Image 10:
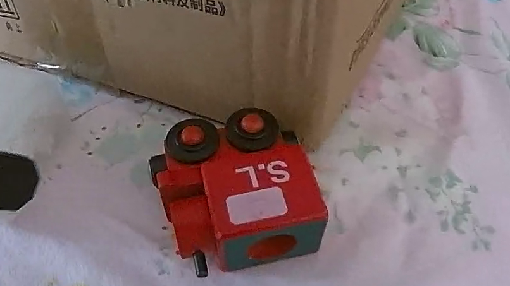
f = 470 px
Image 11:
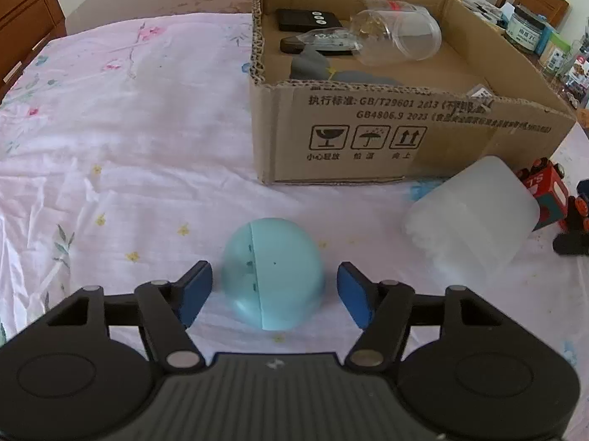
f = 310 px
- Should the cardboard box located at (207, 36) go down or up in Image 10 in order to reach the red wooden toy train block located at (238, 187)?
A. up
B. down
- B
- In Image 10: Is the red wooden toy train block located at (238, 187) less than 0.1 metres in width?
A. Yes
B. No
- A
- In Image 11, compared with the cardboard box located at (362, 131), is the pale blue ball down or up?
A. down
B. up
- A
